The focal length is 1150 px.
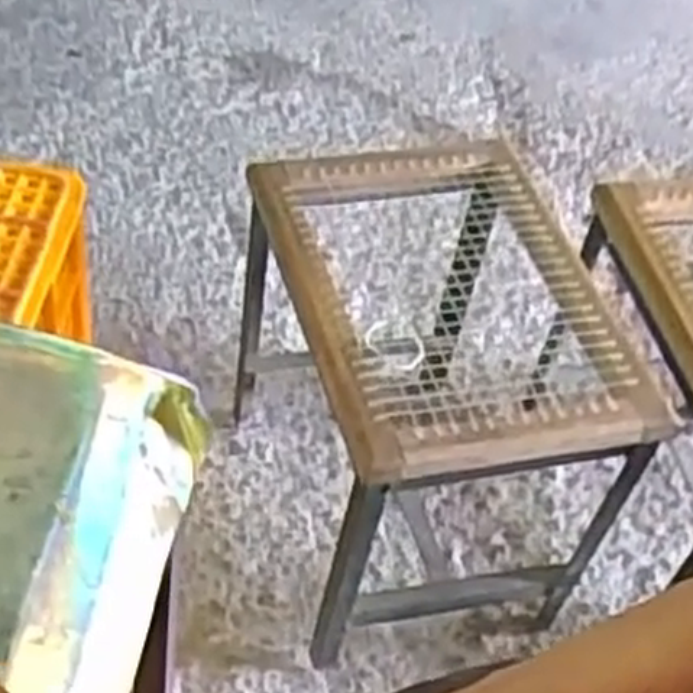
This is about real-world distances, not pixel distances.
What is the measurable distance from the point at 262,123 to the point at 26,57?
41.9cm

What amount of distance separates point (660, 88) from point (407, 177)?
978 mm

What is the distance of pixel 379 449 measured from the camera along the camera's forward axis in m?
0.82

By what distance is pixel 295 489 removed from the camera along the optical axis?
1.23 m

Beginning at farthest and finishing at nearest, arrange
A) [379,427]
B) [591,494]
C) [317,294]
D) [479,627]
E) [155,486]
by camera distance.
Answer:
[591,494], [479,627], [317,294], [379,427], [155,486]

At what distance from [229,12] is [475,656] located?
126.2cm

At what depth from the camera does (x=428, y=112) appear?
1.82 m

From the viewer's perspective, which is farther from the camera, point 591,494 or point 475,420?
point 591,494

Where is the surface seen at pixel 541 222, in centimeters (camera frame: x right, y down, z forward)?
(16.5, -10.4, 103.7)

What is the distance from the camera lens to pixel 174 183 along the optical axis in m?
1.62

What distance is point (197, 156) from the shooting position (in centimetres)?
165.4

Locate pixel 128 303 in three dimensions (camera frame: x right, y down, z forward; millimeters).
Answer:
(-269, -53, 1412)

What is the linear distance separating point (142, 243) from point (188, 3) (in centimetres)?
67.3

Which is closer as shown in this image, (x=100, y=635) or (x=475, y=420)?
(x=100, y=635)

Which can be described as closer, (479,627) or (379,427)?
(379,427)

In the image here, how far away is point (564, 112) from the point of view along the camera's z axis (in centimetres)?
186.0

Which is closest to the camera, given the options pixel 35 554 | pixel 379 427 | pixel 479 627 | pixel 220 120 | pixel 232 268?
pixel 35 554

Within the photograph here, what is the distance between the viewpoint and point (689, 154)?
1.81 meters

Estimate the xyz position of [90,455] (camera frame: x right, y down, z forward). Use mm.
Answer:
(-109, 46, 482)

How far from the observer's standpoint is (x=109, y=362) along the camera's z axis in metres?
0.52

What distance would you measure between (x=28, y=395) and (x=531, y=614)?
74.7 centimetres

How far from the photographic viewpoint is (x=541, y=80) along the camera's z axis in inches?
75.80

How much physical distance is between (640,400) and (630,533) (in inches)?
15.15
